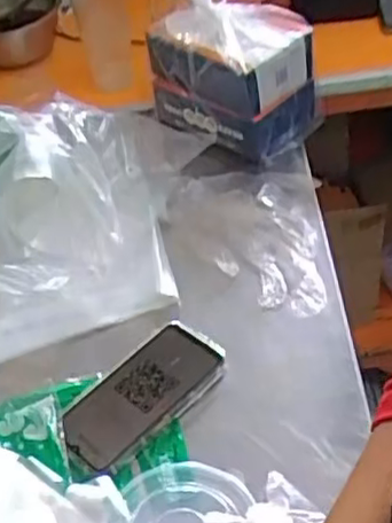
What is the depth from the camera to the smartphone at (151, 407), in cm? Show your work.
Edges: (69, 459), (211, 340)
Physical size across the view ≈ 16.8 cm
Size in the image = √((211 - 69)² + (459 - 340)²) = 185 px
Focal length ≈ 740 px
Distance from the camera = focal length · physical size / size in the image = 740 · 16.8 / 185 = 67.2 cm
